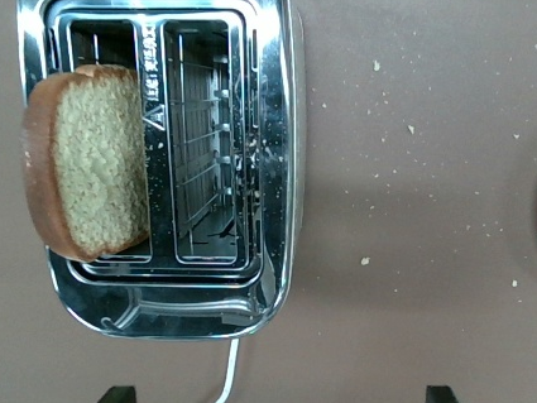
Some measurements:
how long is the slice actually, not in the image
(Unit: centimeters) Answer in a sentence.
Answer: In the real world, the longest dimension of the slice is about 10.1 cm.
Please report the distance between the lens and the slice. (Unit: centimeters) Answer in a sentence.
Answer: The distance between the lens and the slice is 25.1 cm.
